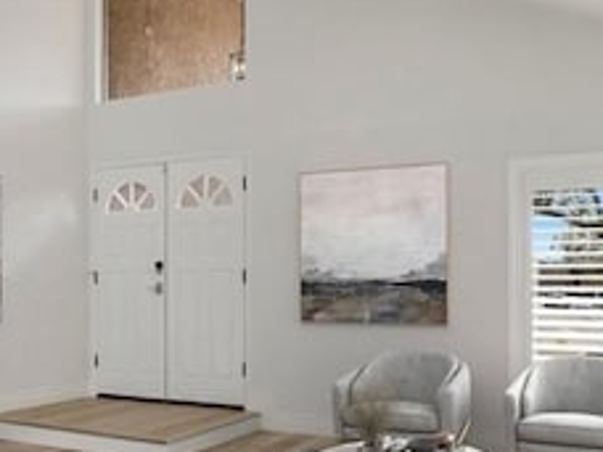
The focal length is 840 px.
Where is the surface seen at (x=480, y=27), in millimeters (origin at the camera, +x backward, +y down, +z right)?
(-6225, -1419, 1271)

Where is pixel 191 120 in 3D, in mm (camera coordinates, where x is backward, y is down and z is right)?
(-7286, -908, -966)

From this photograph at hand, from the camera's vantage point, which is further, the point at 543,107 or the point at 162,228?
the point at 162,228

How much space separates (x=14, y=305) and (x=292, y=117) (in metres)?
2.81

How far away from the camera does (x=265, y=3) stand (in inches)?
274

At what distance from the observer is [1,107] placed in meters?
6.97

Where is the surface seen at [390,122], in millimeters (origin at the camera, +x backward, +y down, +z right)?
(-6498, -775, 660)

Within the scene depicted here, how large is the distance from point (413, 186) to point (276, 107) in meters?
1.37

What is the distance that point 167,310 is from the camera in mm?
7332

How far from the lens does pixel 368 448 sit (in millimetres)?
3995

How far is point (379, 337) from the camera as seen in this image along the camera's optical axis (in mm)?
6426

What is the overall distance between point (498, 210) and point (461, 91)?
0.92m

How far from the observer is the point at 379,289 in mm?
6429

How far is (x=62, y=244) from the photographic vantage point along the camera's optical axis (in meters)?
7.48

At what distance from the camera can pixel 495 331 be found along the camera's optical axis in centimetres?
604

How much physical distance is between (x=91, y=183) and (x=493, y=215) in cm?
374

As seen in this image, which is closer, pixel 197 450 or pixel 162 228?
pixel 197 450

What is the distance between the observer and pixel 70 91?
7685mm

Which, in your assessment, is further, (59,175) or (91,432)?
(59,175)

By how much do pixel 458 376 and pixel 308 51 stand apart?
285 cm

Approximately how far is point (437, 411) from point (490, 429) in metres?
0.77
